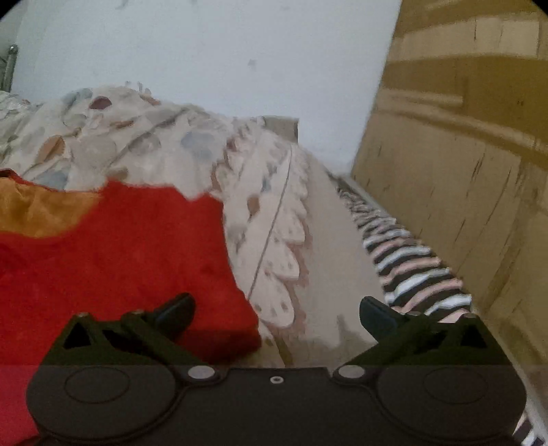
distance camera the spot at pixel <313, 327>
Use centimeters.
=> Looking through the camera, the spot at pixel <313, 327> is about 17.4 centimeters away.
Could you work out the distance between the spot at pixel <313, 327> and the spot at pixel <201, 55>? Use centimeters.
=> The straight-line distance between the spot at pixel <313, 327> and the spot at pixel <201, 55> is 119.5 centimeters.
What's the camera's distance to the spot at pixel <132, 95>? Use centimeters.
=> The camera sees the spot at pixel <132, 95> at a depth of 39.8 centimeters.
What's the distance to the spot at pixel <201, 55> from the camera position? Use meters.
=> Seen from the camera, the spot at pixel <201, 55> lies at a depth of 0.899 meters.
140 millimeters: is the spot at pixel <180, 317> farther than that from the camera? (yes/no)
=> no
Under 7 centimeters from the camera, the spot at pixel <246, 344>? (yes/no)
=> no
